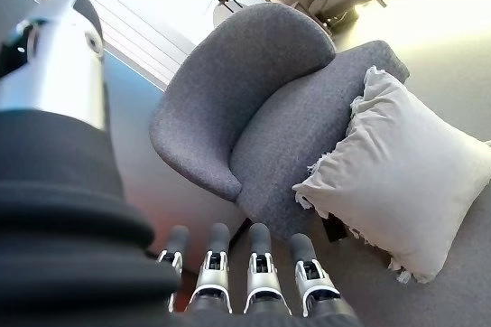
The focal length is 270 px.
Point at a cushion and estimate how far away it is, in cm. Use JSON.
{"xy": [402, 180], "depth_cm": 61.5}
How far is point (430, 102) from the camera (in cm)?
96.0
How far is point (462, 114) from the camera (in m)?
0.84
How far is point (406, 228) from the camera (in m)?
0.66
